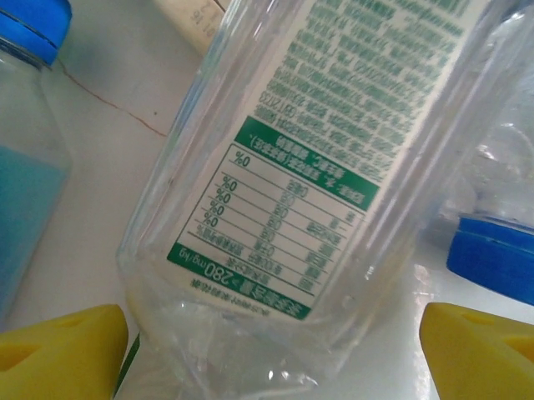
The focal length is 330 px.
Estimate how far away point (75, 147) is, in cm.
12.4
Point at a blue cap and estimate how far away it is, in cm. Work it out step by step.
Pixel: (492, 252)
Endpoints: (488, 287), (507, 223)
Apparent size = sqrt((507 - 488)^2 + (287 - 223)^2) = 67 px
Real size: about 1.8 cm
Depth = focal length * real size / apparent size = 330 * 1.8 / 67 = 8.9 cm
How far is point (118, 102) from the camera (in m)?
0.124
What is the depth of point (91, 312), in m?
0.085
